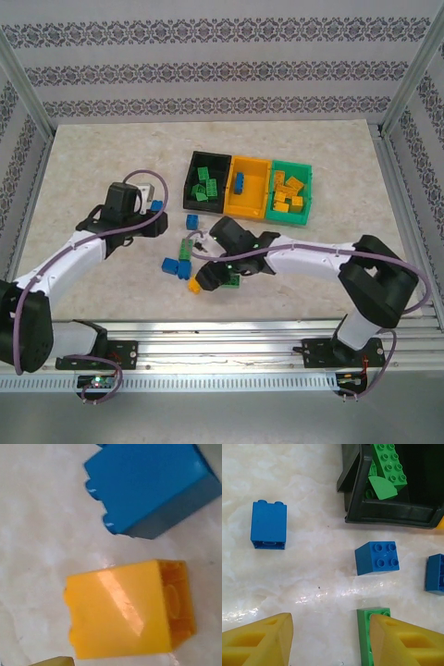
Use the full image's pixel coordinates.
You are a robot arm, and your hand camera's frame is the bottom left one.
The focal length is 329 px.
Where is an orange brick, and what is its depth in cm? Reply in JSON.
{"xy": [128, 608], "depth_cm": 11.3}
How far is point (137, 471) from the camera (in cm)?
11.5
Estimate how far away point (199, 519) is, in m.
0.14
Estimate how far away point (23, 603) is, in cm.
17.0
